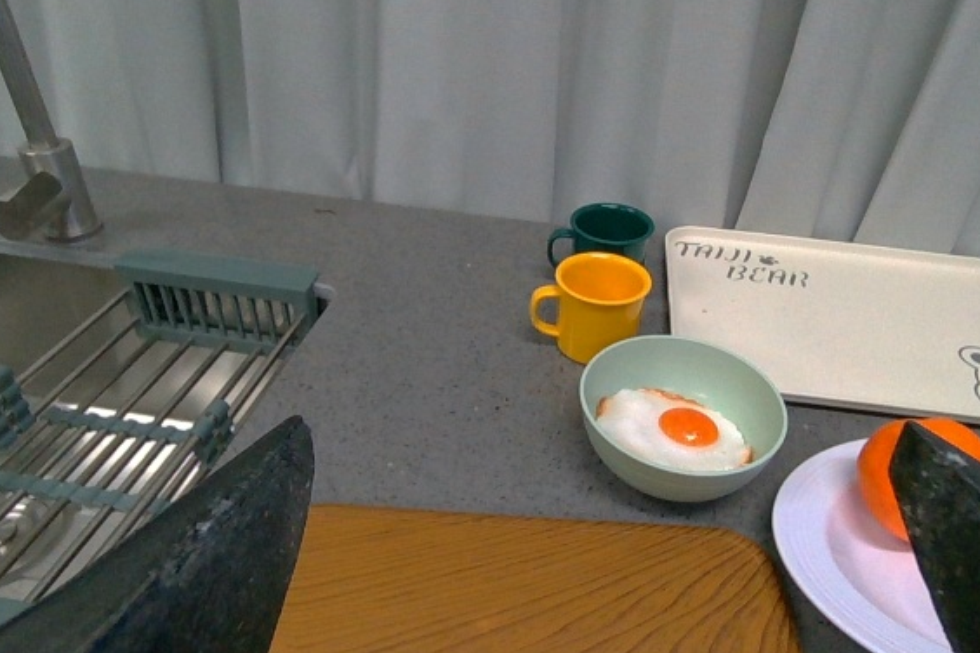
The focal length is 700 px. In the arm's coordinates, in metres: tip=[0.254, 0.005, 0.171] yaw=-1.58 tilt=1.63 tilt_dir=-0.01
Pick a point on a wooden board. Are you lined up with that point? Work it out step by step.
Wooden board: at (423, 613)
Where the gripper would land, going straight down: below the image
Offset right in the image ≈ -0.061 m
Offset up in the image ≈ 0.169 m
Image right, in the arm's axes = (cos(yaw), sin(yaw)) = (cos(-1.58), sin(-1.58)) = (-0.009, -1.000)
Image up, in the arm's axes = (-sin(yaw), cos(yaw)) = (1.000, -0.009)
Move = offset right * image right + offset up * image up = -0.061 * (-0.009, -1.000) + 0.169 * (1.000, -0.009) = (0.170, 0.059) m
New position = tip + move = (0.254, 0.005) + (0.170, 0.059) = (0.424, 0.064) m
Length of the move = sqrt(0.170^2 + 0.059^2) = 0.180 m
Lined up (within 0.02 m)? 0.180 >= 0.02, so no
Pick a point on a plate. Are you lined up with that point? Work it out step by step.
Plate: at (859, 575)
Where the gripper would land, going straight down: below the image
Offset right in the image ≈ 0.178 m
Offset up in the image ≈ 0.196 m
Image right, in the arm's axes = (cos(yaw), sin(yaw)) = (cos(-1.58), sin(-1.58)) = (-0.009, -1.000)
Image up, in the arm's axes = (-sin(yaw), cos(yaw)) = (1.000, -0.009)
Move = offset right * image right + offset up * image up = 0.178 * (-0.009, -1.000) + 0.196 * (1.000, -0.009) = (0.194, -0.180) m
New position = tip + move = (0.254, 0.005) + (0.194, -0.180) = (0.448, -0.175) m
Length of the move = sqrt(0.194^2 + (-0.180)^2) = 0.265 m
Lined up (within 0.02 m)? 0.265 >= 0.02, so no
